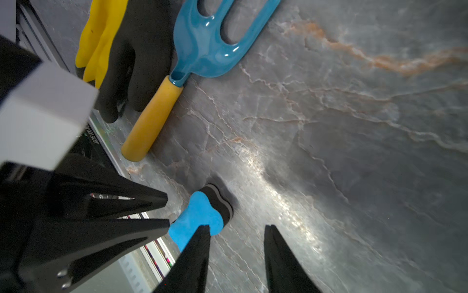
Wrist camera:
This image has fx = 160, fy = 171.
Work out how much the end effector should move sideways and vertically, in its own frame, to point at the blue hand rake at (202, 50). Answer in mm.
Move 28 mm to the left and 90 mm up.
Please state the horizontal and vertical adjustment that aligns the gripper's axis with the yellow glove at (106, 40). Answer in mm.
In the gripper's frame, pointing the fingers straight at the yellow glove at (106, 40) calls for a shift of 128 mm to the left and 99 mm up.
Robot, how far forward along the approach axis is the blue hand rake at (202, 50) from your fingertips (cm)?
9.0 cm forward.
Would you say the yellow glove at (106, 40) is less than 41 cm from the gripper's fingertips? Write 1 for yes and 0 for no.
1
